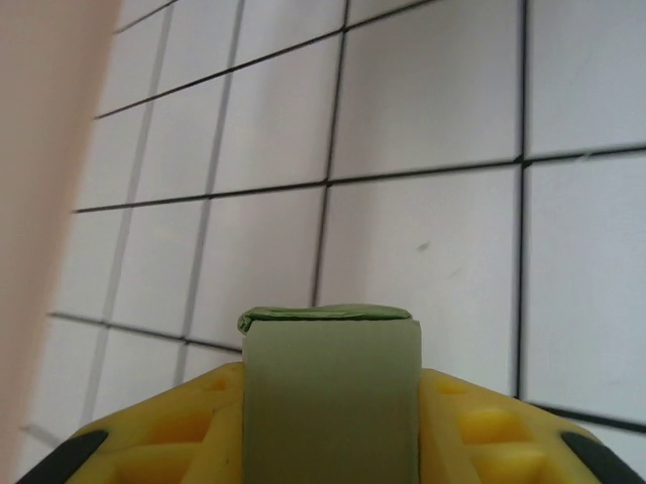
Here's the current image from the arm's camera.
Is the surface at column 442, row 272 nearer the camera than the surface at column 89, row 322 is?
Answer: Yes
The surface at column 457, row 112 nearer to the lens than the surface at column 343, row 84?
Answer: Yes
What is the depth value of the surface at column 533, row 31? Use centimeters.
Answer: Close to 18.0 centimeters.
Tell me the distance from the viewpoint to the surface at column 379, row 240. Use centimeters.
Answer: 20.1 centimeters.
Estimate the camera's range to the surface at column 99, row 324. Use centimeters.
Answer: It's about 32.5 centimeters away.
